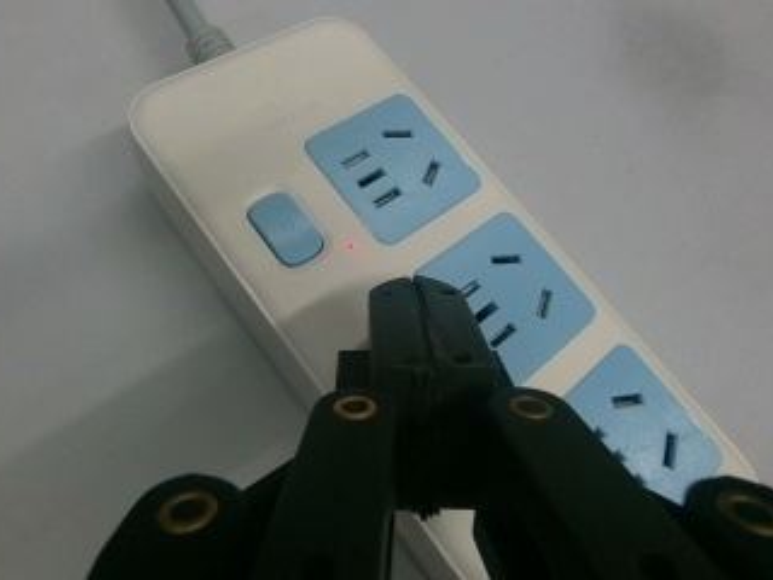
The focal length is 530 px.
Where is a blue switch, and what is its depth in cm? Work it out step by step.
Pixel: (293, 238)
Endpoints: (264, 199), (309, 259)
Size in pixels = sqrt((309 - 264)^2 + (259 - 199)^2) = 75 px
Real size ≈ 1.8 cm
Depth = focal length * real size / size in pixels = 530 * 1.8 / 75 = 12.7 cm
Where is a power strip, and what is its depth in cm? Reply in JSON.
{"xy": [329, 194], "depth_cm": 12.4}
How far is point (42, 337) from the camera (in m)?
0.13
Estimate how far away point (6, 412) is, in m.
0.12
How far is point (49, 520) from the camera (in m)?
0.11
